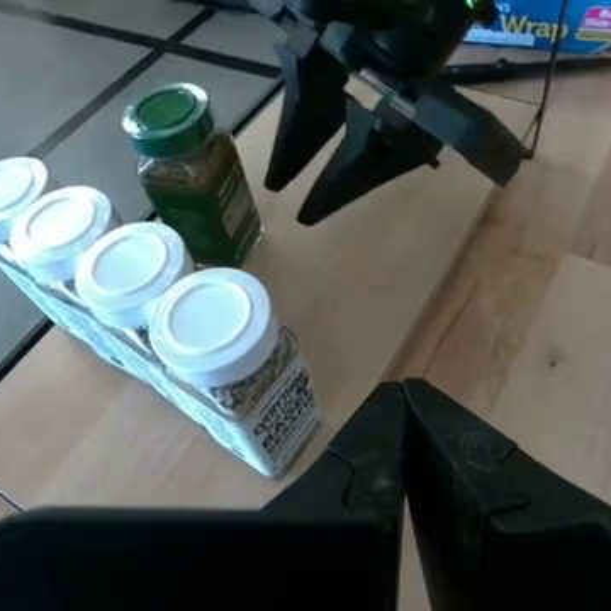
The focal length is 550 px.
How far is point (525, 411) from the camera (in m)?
0.321
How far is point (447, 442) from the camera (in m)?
0.076
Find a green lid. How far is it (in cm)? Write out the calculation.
Pixel: (168, 117)
Opposite edges: (132, 141), (208, 103)
Span in pixels = √((208 - 132)² + (141 - 103)²) = 85 px
True span ≈ 4.2 cm
Depth = focal length · true span / span in pixels = 550 · 4.2 / 85 = 27.2 cm
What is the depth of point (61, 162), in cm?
182.1
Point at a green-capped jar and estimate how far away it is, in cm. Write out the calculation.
Pixel: (192, 175)
Opposite edges: (148, 196), (240, 161)
Span in pixels = √((240 - 148)² + (196 - 161)²) = 98 px
True span ≈ 5.3 cm
Depth = focal length · true span / span in pixels = 550 · 5.3 / 98 = 29.7 cm
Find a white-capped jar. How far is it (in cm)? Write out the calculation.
Pixel: (226, 348)
Opposite edges: (204, 395), (293, 335)
Span in pixels = √((293 - 204)² + (395 - 335)²) = 107 px
True span ≈ 4.0 cm
Depth = focal length · true span / span in pixels = 550 · 4.0 / 107 = 20.6 cm
